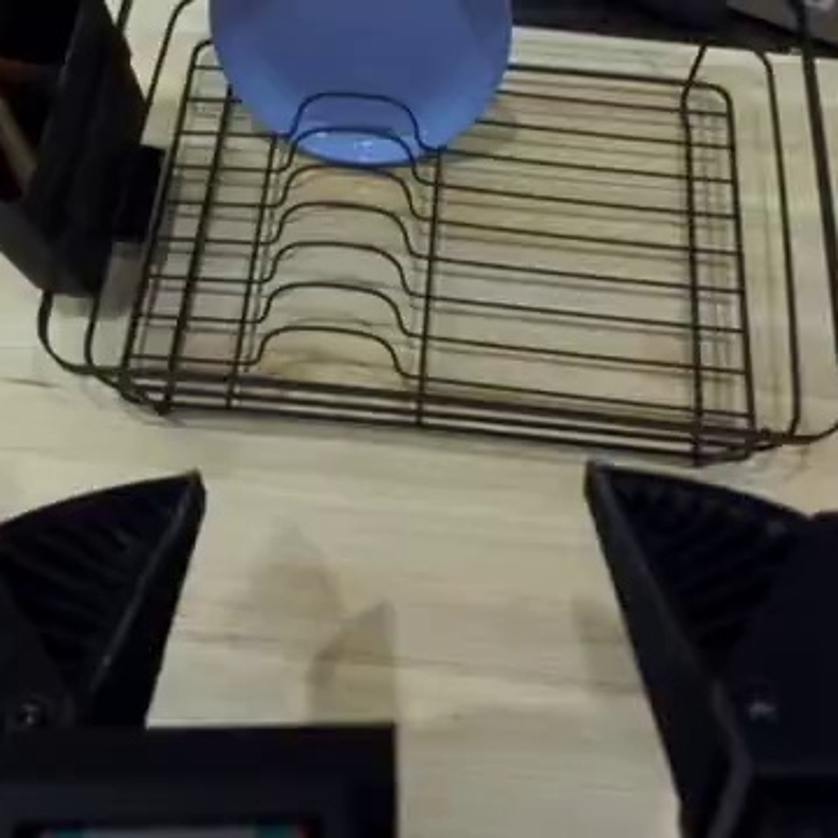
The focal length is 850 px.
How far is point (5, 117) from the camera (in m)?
0.43
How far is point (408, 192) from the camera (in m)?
0.56
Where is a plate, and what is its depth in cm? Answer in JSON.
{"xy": [364, 77], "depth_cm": 53.2}
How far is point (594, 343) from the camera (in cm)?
52.4
